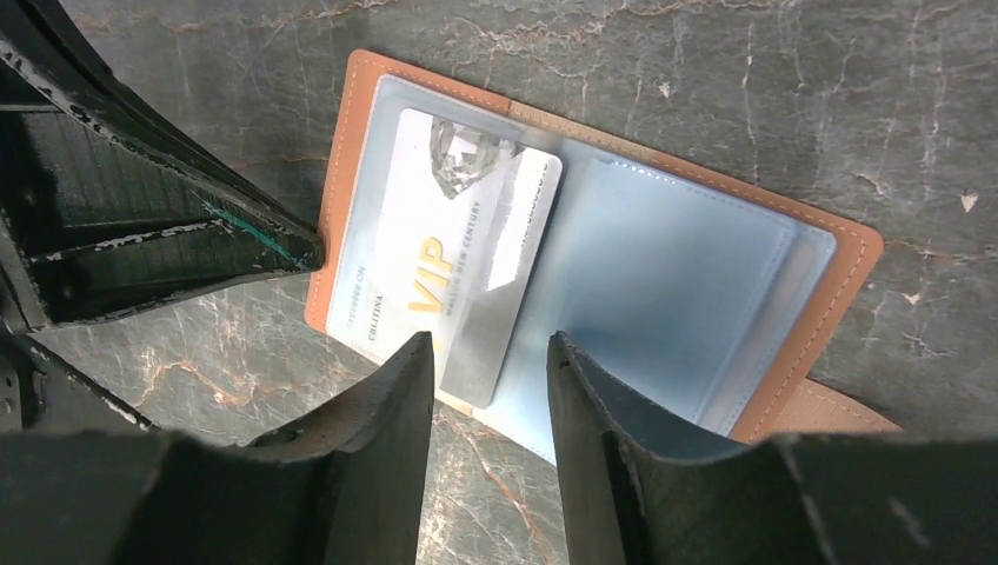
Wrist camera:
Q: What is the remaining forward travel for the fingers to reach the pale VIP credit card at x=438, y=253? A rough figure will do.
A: About 0.03 meters
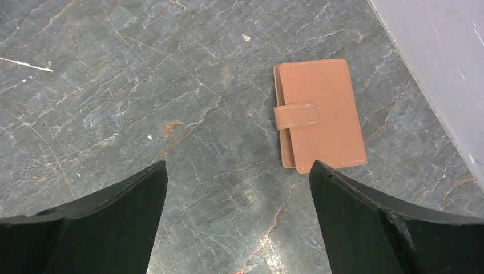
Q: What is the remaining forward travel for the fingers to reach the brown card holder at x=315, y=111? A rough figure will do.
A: About 0.08 meters
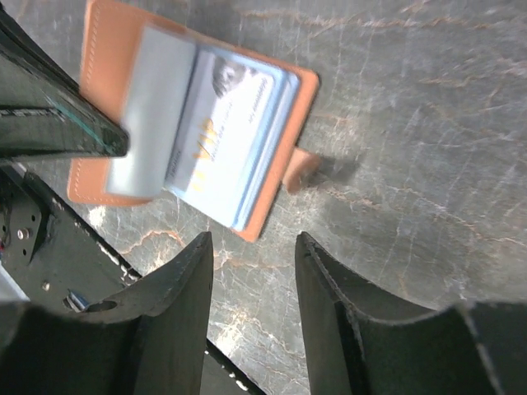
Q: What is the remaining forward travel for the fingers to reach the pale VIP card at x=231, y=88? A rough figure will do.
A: About 0.10 meters
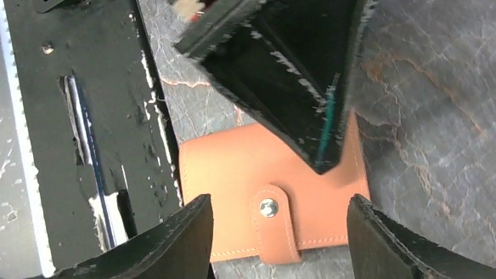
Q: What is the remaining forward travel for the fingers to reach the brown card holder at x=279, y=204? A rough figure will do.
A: About 0.02 meters
